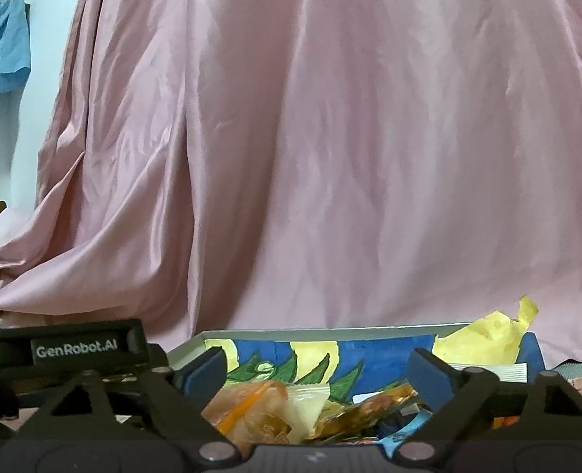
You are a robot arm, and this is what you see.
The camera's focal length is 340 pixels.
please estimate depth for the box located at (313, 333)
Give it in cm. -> 33.7
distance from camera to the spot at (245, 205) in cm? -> 46.6
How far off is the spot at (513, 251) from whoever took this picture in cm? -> 34.4
